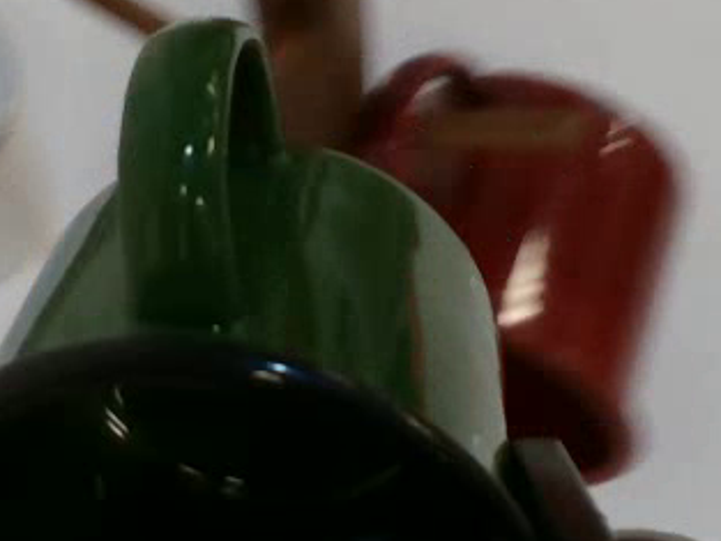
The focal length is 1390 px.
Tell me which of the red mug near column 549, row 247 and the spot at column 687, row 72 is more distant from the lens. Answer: the spot at column 687, row 72
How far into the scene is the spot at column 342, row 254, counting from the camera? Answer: 16.6 centimeters
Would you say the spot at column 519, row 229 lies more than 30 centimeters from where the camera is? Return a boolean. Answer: true
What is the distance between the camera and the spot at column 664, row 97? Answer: 54.0 centimeters
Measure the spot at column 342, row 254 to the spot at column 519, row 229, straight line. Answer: 22.7 centimeters
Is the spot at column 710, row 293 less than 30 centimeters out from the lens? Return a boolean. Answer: false
